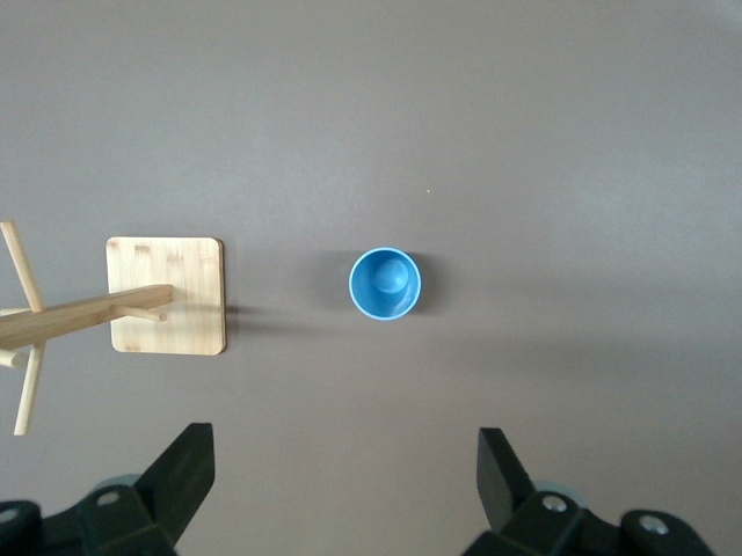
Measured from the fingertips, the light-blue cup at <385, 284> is 42.7 cm away.
